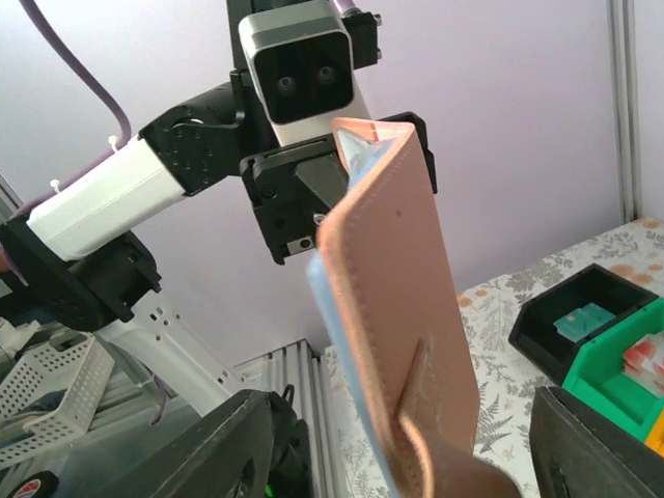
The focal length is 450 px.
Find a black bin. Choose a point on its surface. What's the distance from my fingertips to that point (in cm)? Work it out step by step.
Where the fingertips would meet: at (406, 411), depth ≈ 9.5 cm
Black bin: at (595, 285), depth ≈ 70.4 cm
Ahead = object depth - fingertip depth = 70.4 - 9.5 = 60.9 cm
Right of the fingertips ≈ 31.2 cm
Down from the fingertips ≈ 1.8 cm
Straight-line distance = sqrt(ahead^2 + right^2 + down^2) = sqrt(60.9^2 + 31.2^2 + 1.8^2) = 68.5 cm
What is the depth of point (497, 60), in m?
0.741
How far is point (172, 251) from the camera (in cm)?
75.2
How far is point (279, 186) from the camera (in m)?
0.219
